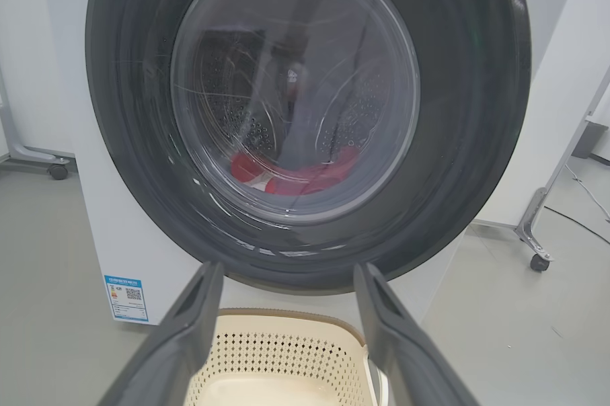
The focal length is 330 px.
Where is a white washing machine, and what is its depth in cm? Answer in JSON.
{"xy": [295, 110], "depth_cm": 46.3}
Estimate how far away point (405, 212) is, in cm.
42.8
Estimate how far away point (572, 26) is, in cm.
80.9
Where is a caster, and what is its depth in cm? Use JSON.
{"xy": [537, 263], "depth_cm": 106.9}
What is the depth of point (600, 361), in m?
0.763
